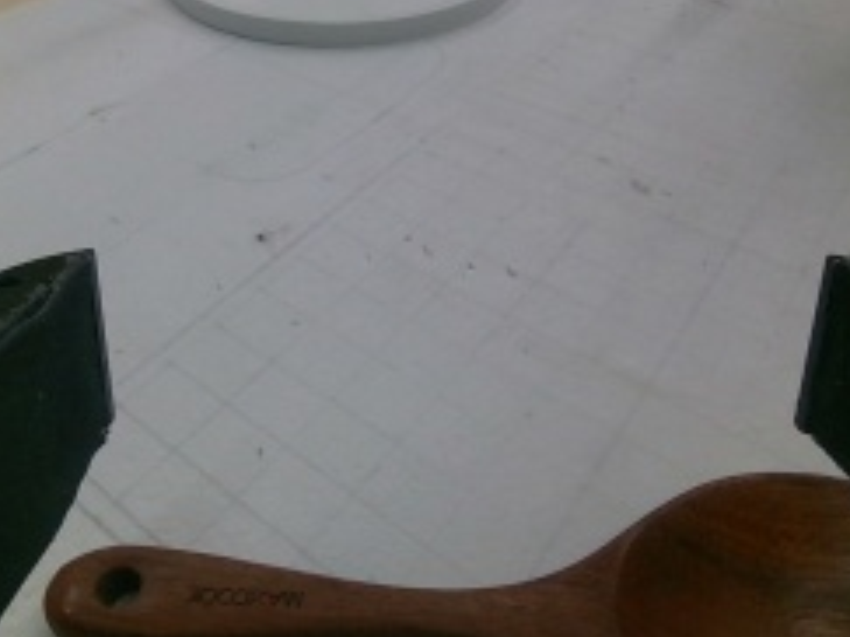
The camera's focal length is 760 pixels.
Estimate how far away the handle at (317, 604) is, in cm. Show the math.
Physical size ~ 12.3 cm
Opposite edges: (47, 603), (610, 607)
Apparent size = sqrt((610 - 47)**2 + (607 - 603)**2) = 563 px
Depth = focal length * physical size / apparent size = 760 * 12.3 / 563 = 16.6 cm
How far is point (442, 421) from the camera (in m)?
0.213
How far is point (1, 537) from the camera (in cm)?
6.7
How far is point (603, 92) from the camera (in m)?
0.348
